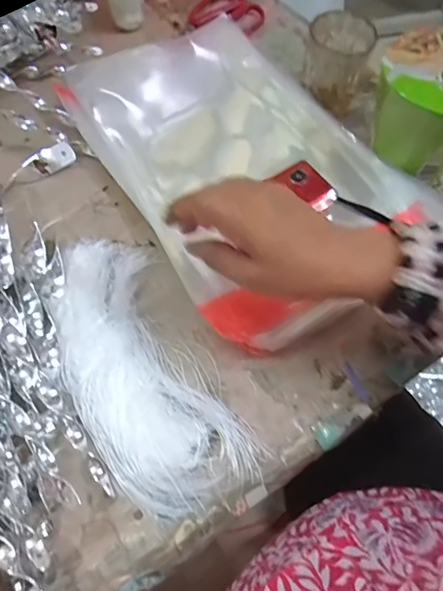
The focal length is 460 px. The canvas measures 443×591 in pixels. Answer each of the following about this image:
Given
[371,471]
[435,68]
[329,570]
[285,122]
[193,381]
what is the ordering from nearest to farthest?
[329,570]
[193,381]
[435,68]
[371,471]
[285,122]

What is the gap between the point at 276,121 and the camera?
54.5 centimetres

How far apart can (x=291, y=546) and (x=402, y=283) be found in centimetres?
22.3

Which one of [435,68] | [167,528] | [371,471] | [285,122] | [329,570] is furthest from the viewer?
[285,122]

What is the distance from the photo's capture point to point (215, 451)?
0.366 metres

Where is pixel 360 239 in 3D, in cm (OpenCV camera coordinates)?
(9.6, -3.8, 31.4)

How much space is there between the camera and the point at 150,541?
0.340m

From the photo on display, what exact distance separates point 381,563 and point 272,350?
6.64 inches

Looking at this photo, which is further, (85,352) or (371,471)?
(371,471)

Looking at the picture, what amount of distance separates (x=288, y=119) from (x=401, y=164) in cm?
14.0

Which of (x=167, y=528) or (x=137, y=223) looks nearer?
(x=167, y=528)

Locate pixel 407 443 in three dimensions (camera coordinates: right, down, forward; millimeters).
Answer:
(193, 153, 474)

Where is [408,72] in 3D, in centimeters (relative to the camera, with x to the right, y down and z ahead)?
(18.1, -21.5, 44.0)

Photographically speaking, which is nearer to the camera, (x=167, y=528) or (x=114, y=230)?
(x=167, y=528)

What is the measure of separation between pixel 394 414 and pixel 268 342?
0.188 m

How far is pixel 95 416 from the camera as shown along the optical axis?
1.232 ft

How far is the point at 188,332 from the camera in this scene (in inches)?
16.41

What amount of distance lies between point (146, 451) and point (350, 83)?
0.465 metres

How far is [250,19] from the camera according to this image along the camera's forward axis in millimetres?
656

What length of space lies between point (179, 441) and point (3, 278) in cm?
21.6

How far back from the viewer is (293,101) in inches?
21.01

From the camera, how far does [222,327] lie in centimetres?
38.7

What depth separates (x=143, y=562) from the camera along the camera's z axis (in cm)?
33.4
